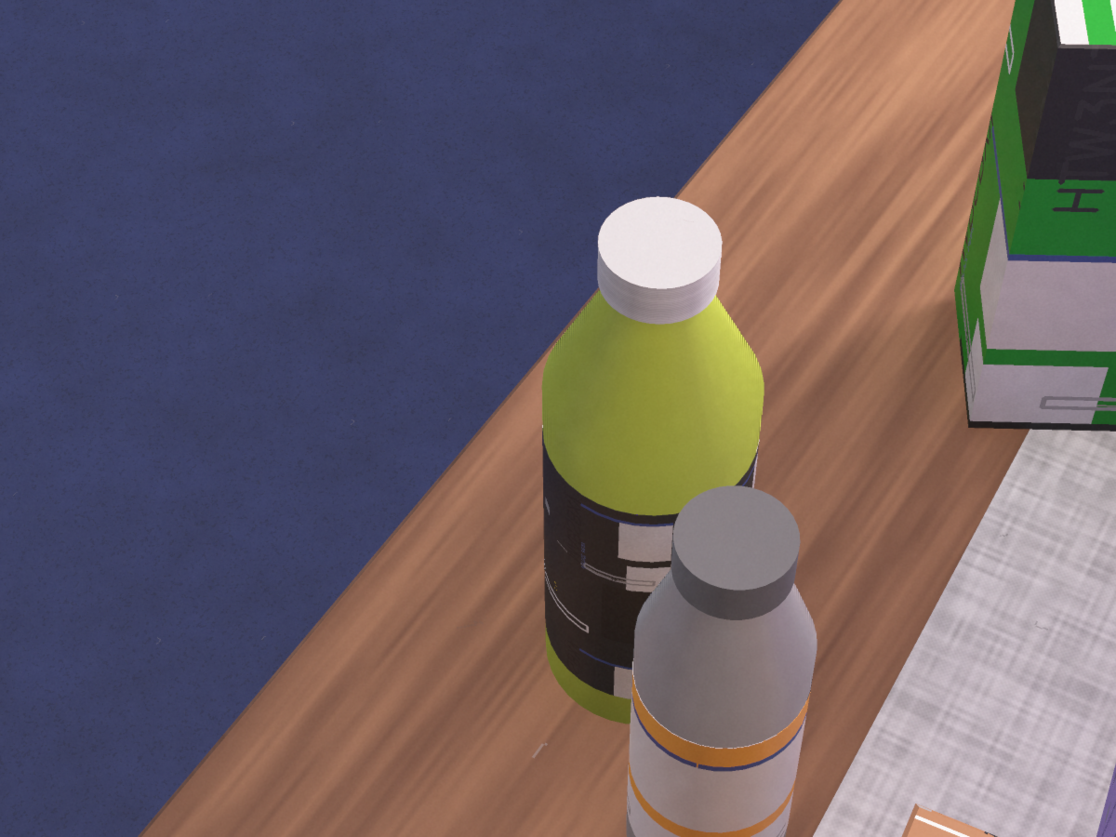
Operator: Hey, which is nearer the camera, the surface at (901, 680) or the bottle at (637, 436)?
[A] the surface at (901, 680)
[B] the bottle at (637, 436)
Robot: B
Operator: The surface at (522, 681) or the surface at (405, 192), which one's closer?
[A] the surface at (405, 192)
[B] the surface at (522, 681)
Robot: B
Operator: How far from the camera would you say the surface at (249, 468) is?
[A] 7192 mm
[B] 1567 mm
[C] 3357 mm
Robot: B
